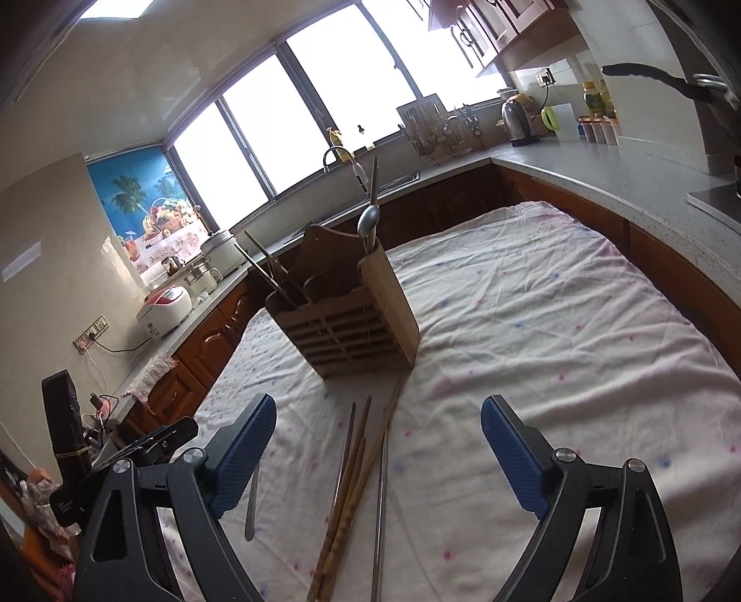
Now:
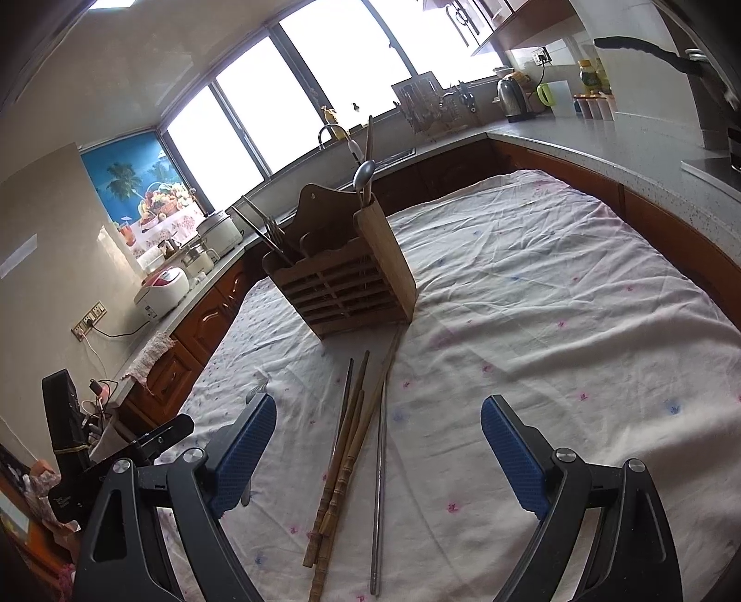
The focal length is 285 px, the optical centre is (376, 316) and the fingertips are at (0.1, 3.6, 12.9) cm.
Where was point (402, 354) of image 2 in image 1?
[403, 402]
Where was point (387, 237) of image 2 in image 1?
[391, 283]
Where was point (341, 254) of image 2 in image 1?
[344, 303]
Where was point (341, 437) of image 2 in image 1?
[343, 483]
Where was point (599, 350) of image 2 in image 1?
[596, 405]
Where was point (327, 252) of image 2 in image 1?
[330, 299]
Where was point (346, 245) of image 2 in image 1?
[349, 294]
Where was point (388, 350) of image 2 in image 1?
[389, 397]
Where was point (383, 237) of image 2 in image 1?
[387, 284]
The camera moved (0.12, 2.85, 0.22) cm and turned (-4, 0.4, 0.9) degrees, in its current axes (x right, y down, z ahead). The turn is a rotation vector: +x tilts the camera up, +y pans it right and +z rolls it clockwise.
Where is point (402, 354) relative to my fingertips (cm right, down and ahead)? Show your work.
Match in image 1: (403, 402)
Lens distortion: too large to triangulate
Estimated depth ≈ 27.6 cm
Right of the camera = (x − centre x) × depth / focal length = (402 − 376) × 27.6 / 285 = 2.5 cm
Down from the camera = (y − centre y) × depth / focal length = (354 − 316) × 27.6 / 285 = 3.7 cm
Offset = (right, down, depth) − fingertips = (2.5, 3.7, 27.6) − (0.1, 3.6, 12.9) = (2.4, 0.1, 14.7) cm
If I closed now, would that point be between the fingertips? no
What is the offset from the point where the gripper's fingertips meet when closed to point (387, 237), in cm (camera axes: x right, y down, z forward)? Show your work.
Match in image 1: (391, 283)
Lens distortion: too large to triangulate
Estimated depth ≈ 29.7 cm
Right of the camera ≈ 1.3 cm
Down from the camera ≈ -8.5 cm
Offset = (right, down, depth) − fingertips = (1.3, -8.5, 29.7) − (0.1, 3.6, 12.9) = (1.2, -12.1, 16.8) cm
If I closed now, would that point be between the fingertips? no
